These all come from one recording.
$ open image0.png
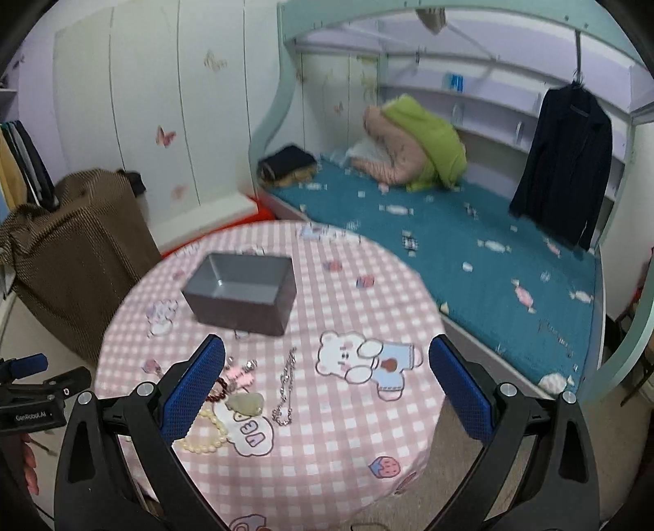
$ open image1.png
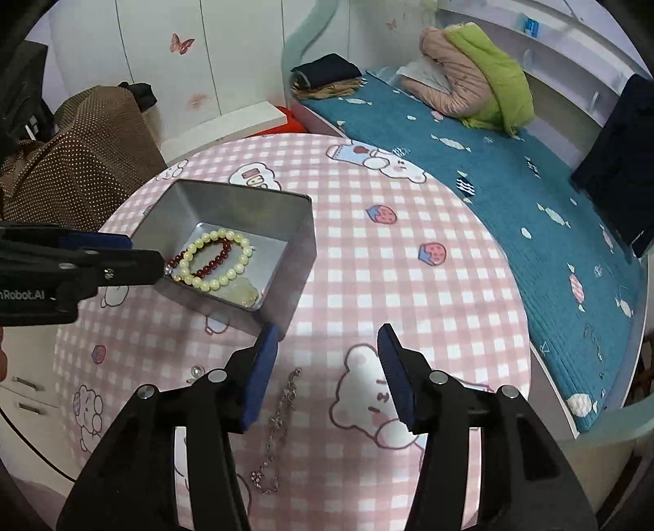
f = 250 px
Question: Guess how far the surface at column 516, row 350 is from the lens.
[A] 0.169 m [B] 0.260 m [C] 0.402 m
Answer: A

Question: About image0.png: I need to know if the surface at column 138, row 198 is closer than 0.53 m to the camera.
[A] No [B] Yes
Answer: A

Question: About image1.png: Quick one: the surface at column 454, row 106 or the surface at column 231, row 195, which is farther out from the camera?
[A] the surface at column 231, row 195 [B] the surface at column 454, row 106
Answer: B

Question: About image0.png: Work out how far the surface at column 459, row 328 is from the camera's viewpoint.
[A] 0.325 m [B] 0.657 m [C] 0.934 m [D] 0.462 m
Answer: B

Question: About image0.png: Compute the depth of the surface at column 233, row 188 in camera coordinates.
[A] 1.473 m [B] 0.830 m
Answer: A

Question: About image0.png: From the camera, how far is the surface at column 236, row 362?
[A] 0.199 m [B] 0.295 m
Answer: B

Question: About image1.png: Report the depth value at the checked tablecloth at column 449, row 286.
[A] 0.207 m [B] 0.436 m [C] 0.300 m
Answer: A

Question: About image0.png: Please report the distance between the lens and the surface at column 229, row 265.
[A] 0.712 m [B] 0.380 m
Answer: B

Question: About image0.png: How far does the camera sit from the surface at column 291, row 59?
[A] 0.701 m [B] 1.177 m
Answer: B

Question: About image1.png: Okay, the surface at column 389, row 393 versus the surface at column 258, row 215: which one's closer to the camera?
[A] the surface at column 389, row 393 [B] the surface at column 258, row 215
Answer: A

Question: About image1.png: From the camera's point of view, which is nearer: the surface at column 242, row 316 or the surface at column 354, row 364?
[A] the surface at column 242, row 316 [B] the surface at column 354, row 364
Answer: A

